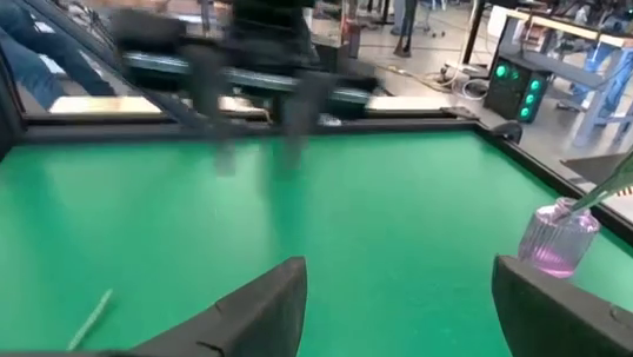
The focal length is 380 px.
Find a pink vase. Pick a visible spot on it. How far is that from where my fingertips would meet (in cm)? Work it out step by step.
Where the fingertips would meet: pixel (402, 274), depth ≈ 10.9 cm
Pink vase: pixel (557, 239), depth ≈ 38.7 cm
Forward = object depth − fingertip depth = 38.7 − 10.9 = 27.8 cm
Right of the fingertips ≈ 18.4 cm
Down from the fingertips ≈ 1.3 cm
Total distance = √(forward² + right² + down²) = √(27.8² + 18.4² + 1.3²) = 33.4 cm
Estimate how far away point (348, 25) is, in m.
4.257
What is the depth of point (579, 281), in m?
0.421
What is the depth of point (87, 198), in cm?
43.3
